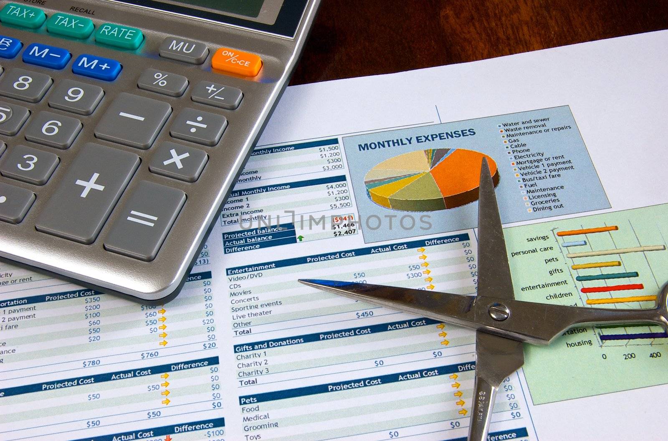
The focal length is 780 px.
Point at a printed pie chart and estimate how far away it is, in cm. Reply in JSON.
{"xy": [428, 179], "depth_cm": 29.3}
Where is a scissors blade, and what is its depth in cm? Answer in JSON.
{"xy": [405, 300], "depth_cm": 26.1}
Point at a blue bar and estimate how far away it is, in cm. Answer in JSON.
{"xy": [348, 253], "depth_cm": 28.2}
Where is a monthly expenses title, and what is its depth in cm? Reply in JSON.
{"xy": [416, 139], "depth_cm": 30.4}
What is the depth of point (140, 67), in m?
0.300
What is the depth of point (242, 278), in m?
0.278
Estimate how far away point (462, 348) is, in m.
0.260
